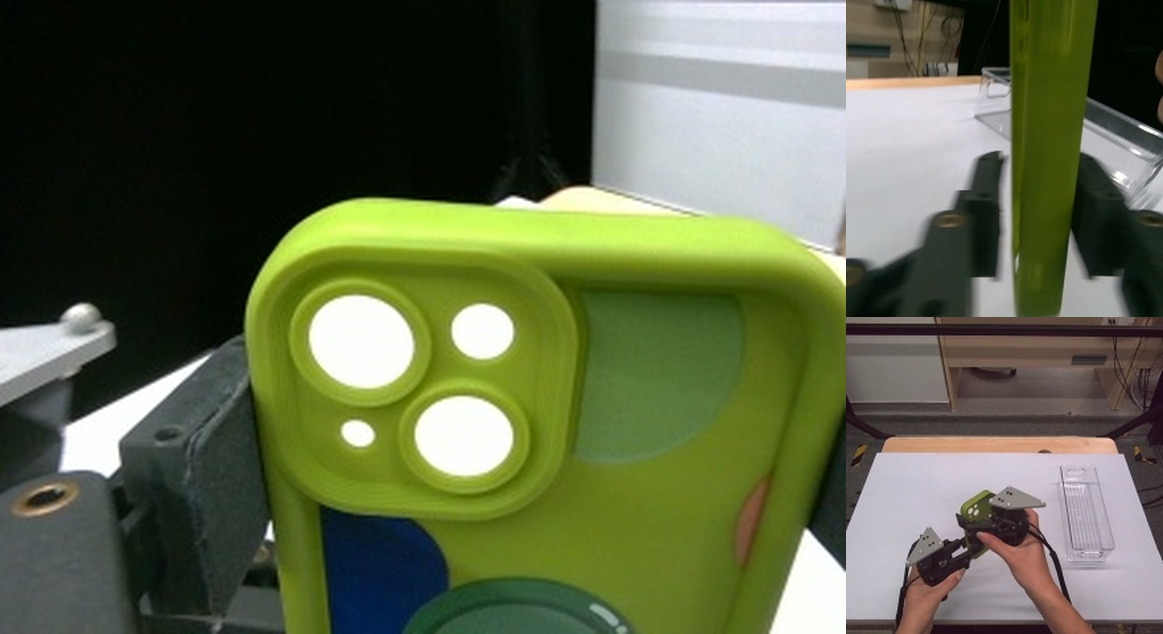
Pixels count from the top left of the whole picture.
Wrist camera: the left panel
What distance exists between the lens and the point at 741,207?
145.9 cm

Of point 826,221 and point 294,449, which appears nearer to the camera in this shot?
point 294,449

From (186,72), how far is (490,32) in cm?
77.9

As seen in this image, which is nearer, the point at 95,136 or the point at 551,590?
the point at 551,590

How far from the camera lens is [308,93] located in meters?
1.175

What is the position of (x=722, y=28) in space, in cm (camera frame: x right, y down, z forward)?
(70.4, -68.0, 128.3)

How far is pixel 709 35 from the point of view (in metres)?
1.313

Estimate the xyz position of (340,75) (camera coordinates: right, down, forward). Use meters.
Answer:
(-0.171, -0.505, 1.213)

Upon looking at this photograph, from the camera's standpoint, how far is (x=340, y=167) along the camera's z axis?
1.284m

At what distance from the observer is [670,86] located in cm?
145.0

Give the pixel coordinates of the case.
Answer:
(546, 436)

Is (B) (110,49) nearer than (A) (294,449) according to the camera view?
No

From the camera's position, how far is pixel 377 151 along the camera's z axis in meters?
1.339

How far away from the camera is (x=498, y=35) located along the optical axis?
1441mm

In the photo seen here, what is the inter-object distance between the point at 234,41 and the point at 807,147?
4.088 feet

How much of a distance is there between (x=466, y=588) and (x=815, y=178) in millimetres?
1550

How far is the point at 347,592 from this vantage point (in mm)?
88
